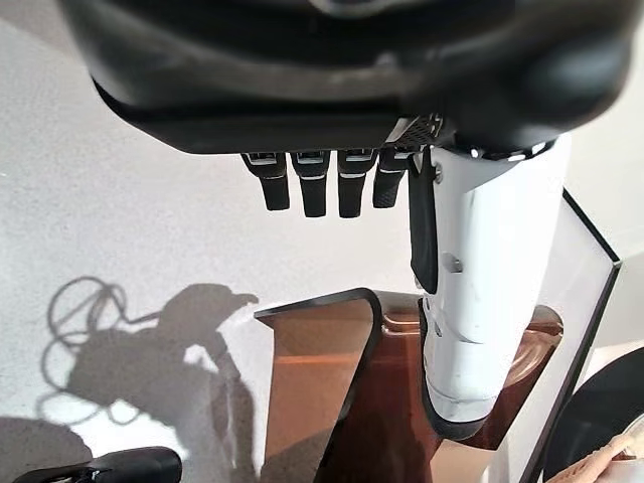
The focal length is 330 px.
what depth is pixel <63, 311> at Roughly 16.9 in from the viewpoint.
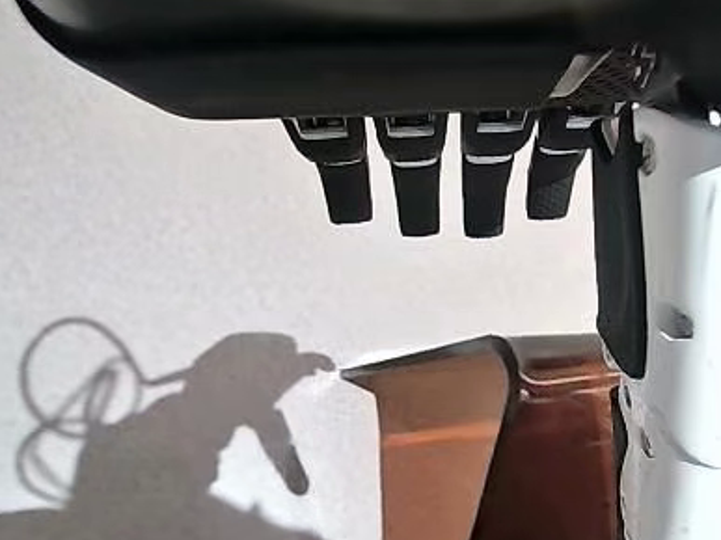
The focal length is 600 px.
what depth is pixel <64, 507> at Roughly 21.1 in from the viewpoint.
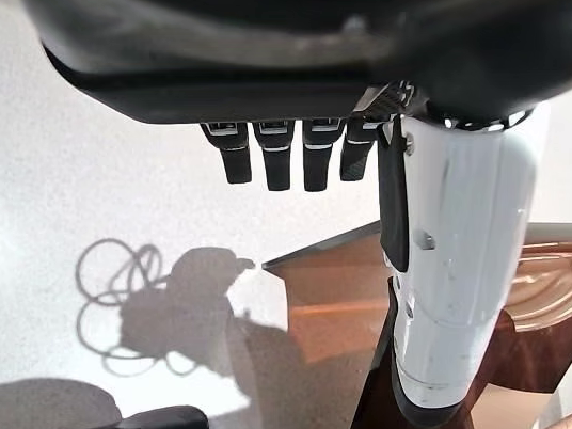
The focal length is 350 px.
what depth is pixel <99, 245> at Roughly 19.0 in from the viewpoint.
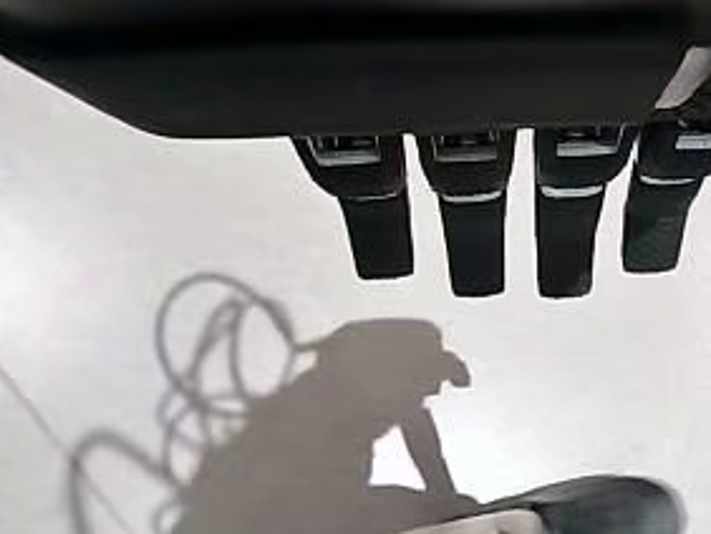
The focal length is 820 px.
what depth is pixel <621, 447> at Roughly 23.7 in from the viewpoint.
